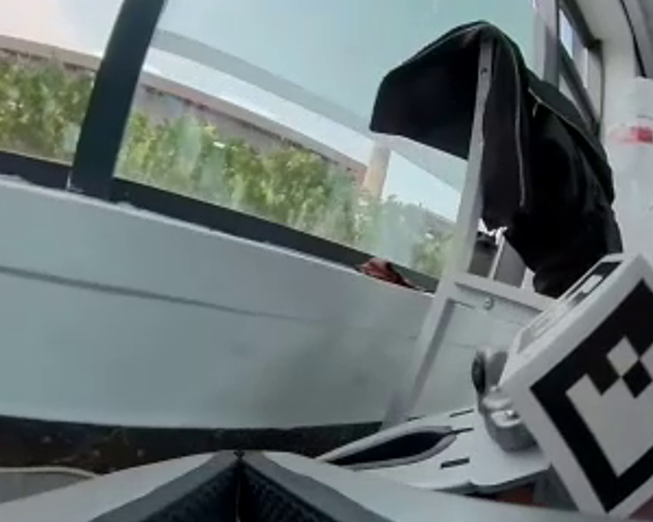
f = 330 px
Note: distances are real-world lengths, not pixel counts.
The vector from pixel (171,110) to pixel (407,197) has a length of 76.4 cm.
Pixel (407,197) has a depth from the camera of 110.2 cm.
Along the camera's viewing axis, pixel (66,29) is 45.6 cm out.
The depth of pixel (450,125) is 54.6 cm.
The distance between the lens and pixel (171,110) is 62.9 cm.
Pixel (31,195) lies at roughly 24.9 cm from the camera.
